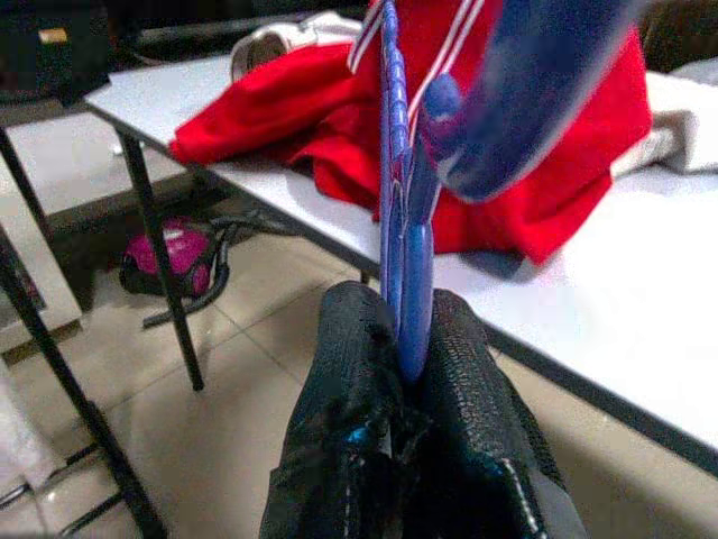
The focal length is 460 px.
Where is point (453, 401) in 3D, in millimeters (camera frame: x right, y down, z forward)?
(13, 18, 60)

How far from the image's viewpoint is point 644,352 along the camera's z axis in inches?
9.00

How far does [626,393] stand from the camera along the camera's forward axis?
0.684 feet

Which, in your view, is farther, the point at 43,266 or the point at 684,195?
the point at 43,266

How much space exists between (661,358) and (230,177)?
336mm

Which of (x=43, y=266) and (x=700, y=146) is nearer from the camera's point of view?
(x=700, y=146)

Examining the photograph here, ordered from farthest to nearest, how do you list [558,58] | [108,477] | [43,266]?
[43,266], [108,477], [558,58]

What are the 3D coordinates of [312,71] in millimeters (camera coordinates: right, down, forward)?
(-39, -164, 385)

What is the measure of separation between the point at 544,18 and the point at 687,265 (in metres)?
0.317

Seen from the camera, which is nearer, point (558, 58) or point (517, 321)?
point (558, 58)

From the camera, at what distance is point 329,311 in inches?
2.93

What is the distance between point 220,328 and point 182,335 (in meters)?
0.255

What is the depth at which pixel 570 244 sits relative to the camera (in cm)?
30.4

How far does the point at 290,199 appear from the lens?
36.4 cm

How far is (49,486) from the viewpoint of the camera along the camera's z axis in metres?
0.872

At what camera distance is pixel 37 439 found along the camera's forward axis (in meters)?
0.827

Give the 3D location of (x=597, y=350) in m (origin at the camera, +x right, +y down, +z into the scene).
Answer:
(0.120, 0.043, 0.229)

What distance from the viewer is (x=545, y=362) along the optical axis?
0.755ft

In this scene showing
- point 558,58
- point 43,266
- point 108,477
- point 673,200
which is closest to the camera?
point 558,58

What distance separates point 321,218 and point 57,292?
1.051 meters

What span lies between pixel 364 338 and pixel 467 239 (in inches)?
9.28

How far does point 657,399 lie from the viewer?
0.677 ft

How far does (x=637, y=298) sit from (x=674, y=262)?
0.055 m
